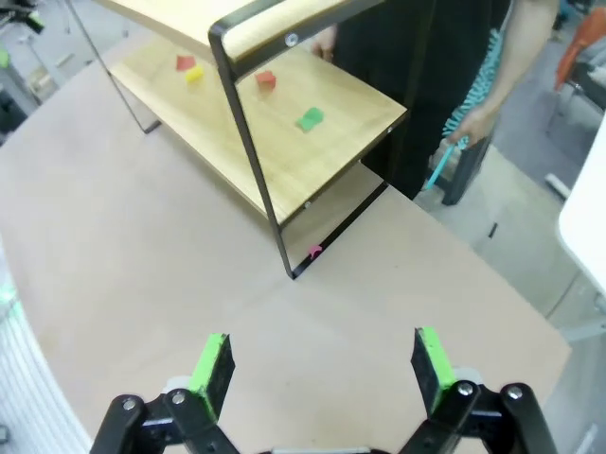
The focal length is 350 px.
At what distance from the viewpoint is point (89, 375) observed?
1.484ft

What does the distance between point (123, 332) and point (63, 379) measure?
159 mm

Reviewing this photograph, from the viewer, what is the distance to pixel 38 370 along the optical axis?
1.969 ft

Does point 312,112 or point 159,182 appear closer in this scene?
point 312,112

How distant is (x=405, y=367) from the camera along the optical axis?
383 millimetres

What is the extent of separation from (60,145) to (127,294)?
47.1 centimetres

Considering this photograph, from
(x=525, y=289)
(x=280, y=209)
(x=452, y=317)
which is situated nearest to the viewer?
(x=280, y=209)

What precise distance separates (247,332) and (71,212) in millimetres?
442

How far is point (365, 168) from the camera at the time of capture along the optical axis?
0.500 m

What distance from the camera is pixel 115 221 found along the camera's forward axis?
552 mm

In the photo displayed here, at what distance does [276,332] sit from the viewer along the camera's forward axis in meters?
0.432

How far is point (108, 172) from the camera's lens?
1.978 feet

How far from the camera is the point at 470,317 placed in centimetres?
38.8

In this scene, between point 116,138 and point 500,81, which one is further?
point 116,138

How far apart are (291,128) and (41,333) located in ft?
1.849

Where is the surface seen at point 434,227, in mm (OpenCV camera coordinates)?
(192, -12, 444)

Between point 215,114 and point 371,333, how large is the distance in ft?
1.060

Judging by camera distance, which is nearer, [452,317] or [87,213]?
[452,317]

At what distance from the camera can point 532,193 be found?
124.4 cm

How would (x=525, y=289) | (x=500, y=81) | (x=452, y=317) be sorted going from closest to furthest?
(x=452, y=317)
(x=500, y=81)
(x=525, y=289)

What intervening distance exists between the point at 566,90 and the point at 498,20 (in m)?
1.754

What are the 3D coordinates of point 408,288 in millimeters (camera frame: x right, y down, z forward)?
(147, 67, 419)

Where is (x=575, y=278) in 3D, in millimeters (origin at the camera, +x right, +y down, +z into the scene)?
(1167, 174, 1078)
